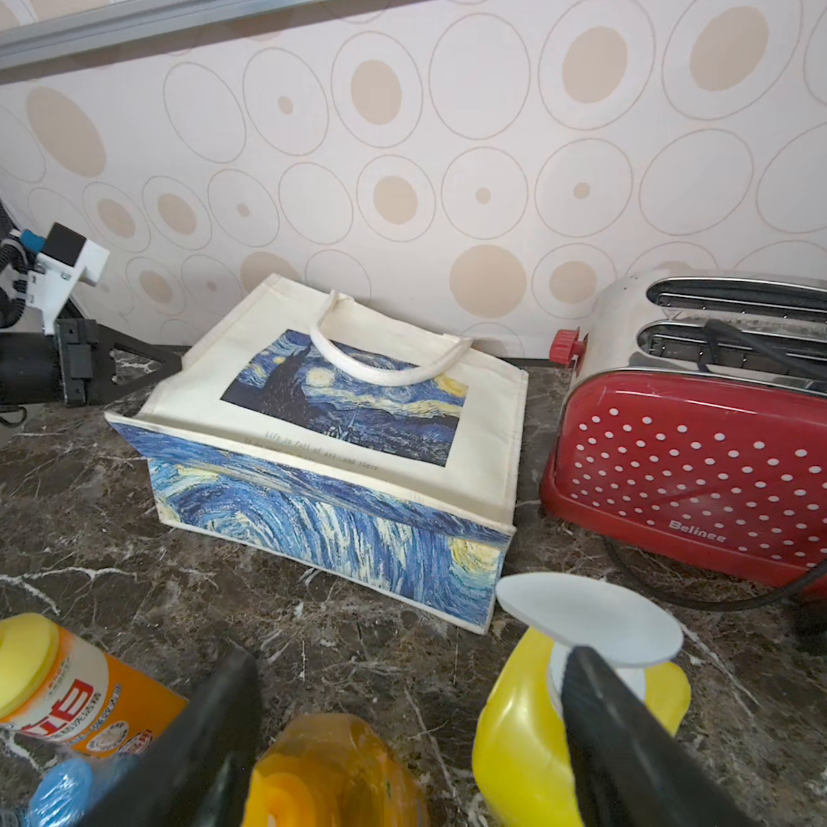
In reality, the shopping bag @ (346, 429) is 35.3 centimetres wide.
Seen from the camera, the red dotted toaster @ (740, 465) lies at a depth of 33.9 centimetres.
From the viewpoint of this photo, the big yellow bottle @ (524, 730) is 19.5 centimetres away.
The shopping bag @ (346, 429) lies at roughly 44.3 centimetres from the camera.
